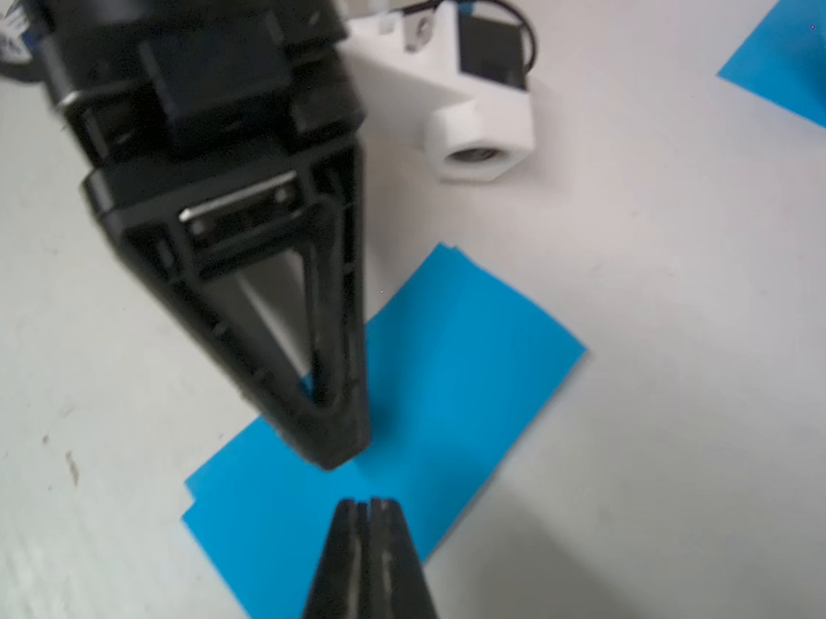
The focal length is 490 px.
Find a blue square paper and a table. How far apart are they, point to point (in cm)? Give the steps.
Blue square paper: at (457, 373), depth ≈ 16.2 cm
Table: at (712, 341), depth ≈ 16.6 cm
Difference in the image plane ≈ 8.8 cm
Depth difference = 16.6 - 16.2 = 0.4 cm
Total distance = √(difference in the image plane² + depth difference²) = √(8.8² + 0.4²) = 8.8 cm
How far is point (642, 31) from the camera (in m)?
0.252
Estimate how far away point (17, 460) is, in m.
0.151
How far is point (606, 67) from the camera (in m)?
0.238
